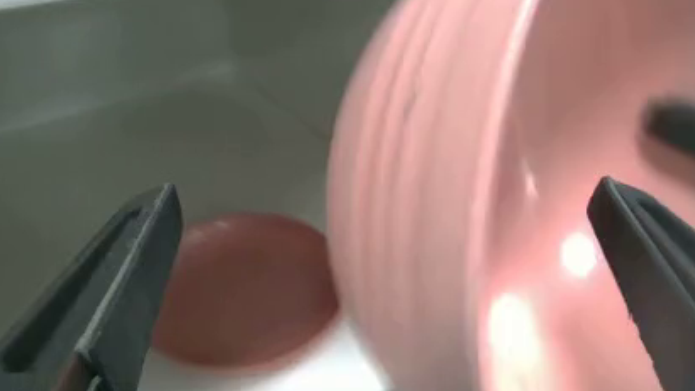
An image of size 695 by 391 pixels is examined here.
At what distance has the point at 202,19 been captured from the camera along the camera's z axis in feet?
2.460

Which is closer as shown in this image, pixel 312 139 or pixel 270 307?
pixel 270 307

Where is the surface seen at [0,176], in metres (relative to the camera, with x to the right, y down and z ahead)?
(-0.320, -0.017, 0.519)

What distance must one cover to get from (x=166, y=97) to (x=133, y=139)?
93mm

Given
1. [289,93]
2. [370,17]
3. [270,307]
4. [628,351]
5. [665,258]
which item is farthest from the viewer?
[289,93]

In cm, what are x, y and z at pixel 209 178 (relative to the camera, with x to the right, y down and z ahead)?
(-13.9, -1.5, 56.5)

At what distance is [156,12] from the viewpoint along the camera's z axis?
705 mm

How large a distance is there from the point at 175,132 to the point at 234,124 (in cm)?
6.7

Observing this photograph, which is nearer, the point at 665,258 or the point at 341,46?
the point at 665,258

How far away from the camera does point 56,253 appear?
45.4cm

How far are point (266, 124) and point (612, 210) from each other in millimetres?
557

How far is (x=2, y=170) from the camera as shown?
525 millimetres

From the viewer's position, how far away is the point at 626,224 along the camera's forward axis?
11.8cm

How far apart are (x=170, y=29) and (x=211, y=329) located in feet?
1.530

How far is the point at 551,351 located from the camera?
179mm

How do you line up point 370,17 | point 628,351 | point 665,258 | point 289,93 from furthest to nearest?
point 289,93
point 370,17
point 628,351
point 665,258

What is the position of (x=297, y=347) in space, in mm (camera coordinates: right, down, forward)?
(-37, 113, 408)

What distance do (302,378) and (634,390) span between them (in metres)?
0.263

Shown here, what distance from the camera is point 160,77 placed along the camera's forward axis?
704 millimetres

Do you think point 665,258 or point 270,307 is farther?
point 270,307

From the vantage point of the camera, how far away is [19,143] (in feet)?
1.843

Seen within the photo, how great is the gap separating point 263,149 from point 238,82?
0.150 metres

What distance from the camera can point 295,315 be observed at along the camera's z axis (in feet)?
1.405
